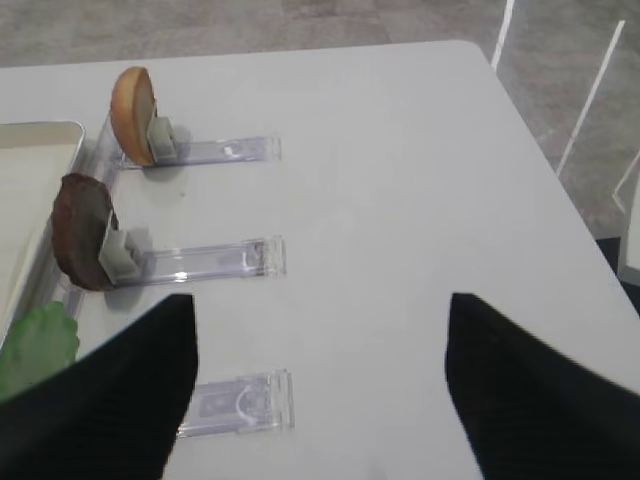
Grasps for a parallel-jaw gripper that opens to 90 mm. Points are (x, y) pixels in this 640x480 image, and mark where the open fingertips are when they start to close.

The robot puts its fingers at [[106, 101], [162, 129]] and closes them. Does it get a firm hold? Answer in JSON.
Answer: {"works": true}

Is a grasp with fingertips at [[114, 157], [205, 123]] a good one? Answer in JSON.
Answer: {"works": false, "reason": "misses"}

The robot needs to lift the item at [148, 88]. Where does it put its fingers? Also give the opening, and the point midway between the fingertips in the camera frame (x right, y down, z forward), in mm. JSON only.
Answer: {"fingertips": [[101, 107], [171, 112]], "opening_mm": 70, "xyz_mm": [-176, -108, 463]}

